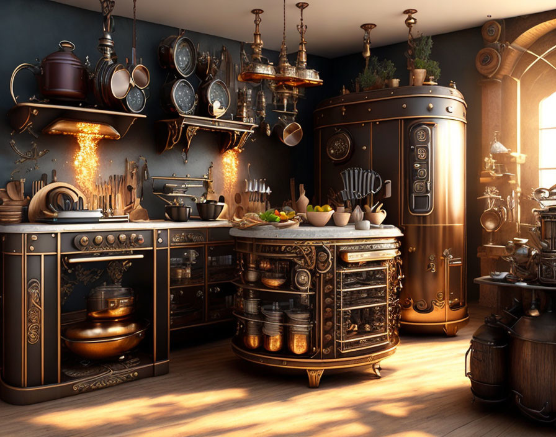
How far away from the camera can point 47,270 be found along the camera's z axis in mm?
3582

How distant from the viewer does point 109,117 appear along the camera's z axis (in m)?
4.68

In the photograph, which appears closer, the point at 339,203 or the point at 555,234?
the point at 555,234

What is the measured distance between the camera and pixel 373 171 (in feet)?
17.6

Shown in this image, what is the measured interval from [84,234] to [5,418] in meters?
1.24

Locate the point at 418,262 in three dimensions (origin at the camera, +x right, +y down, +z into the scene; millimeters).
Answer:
(1358, 423, 5176)

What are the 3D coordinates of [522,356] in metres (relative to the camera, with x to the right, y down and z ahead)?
(1.41, 0.80, 3.09)

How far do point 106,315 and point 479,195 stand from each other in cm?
406

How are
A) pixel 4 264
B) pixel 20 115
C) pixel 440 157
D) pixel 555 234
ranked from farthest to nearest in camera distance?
pixel 440 157 > pixel 20 115 > pixel 4 264 > pixel 555 234

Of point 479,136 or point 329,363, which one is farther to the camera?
point 479,136

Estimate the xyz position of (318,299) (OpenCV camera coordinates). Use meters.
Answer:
(0.28, 0.56, 3.74)

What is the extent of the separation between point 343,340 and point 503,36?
3.79m

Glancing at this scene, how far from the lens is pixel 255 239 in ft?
12.8

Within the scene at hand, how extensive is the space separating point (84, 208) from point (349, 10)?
10.2 ft

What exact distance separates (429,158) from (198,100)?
2342 millimetres

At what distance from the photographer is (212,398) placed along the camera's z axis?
142 inches

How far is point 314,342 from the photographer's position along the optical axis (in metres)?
3.75

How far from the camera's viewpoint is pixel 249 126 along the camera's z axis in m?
5.60

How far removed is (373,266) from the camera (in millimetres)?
3926

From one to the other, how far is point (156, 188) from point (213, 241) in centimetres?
88

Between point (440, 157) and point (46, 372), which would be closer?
point (46, 372)

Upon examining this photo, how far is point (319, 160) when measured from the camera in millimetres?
5902

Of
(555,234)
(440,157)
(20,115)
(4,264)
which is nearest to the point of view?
(555,234)
